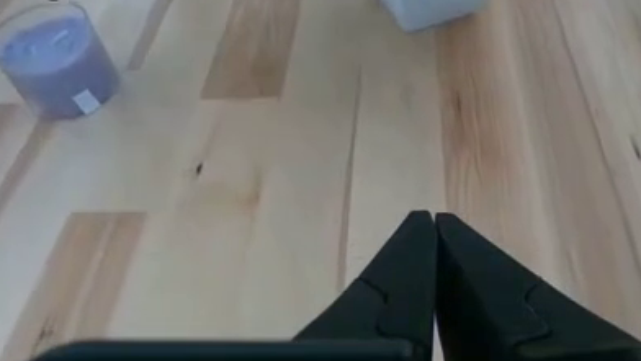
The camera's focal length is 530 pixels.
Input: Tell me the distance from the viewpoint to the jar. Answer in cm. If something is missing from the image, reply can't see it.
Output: 28.9 cm
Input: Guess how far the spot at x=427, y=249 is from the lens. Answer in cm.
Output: 8.5 cm
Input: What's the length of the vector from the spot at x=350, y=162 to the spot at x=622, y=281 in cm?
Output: 13.2 cm
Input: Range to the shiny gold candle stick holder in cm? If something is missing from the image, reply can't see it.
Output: can't see it
